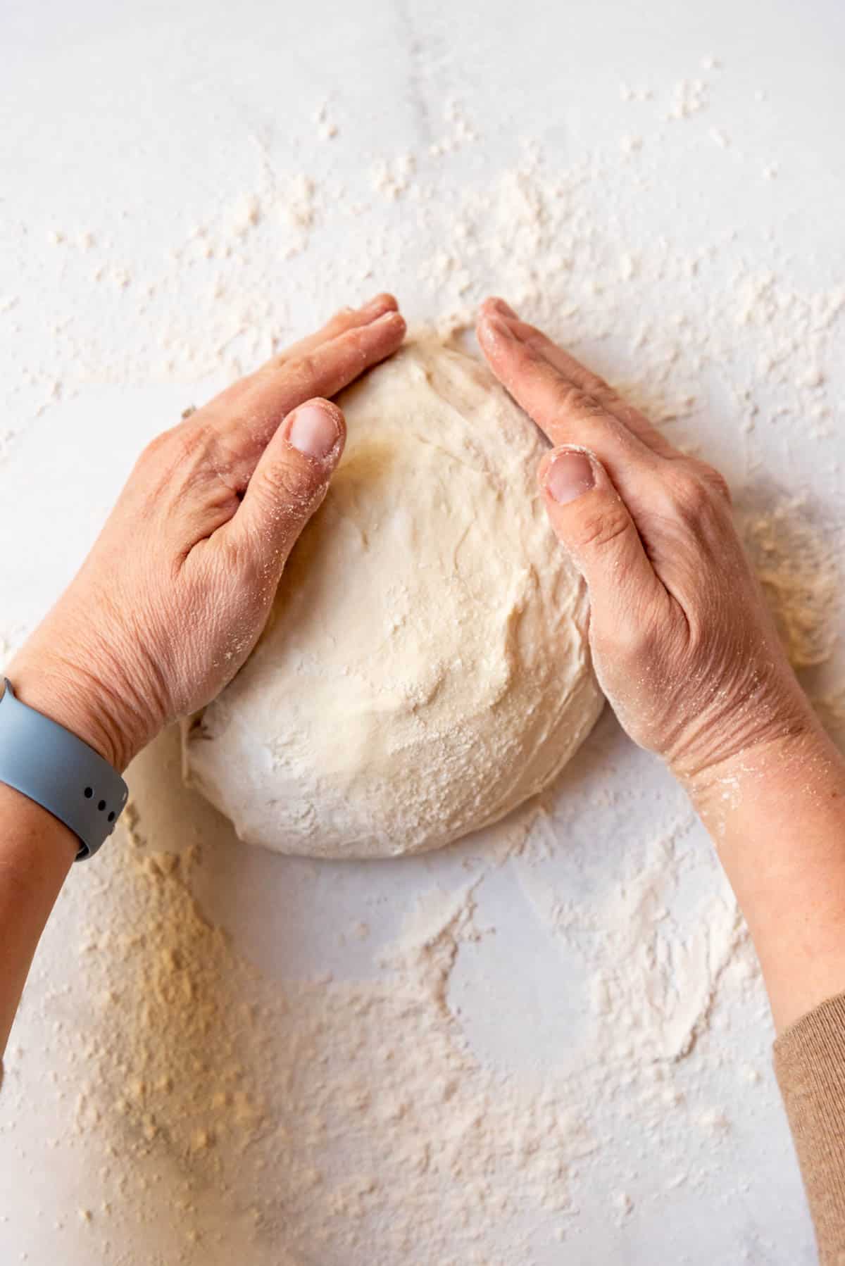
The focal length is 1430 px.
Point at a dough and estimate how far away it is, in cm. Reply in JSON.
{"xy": [408, 634], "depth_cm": 51.7}
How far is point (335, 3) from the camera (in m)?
0.615
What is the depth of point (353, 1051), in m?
0.568
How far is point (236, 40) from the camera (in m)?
0.614
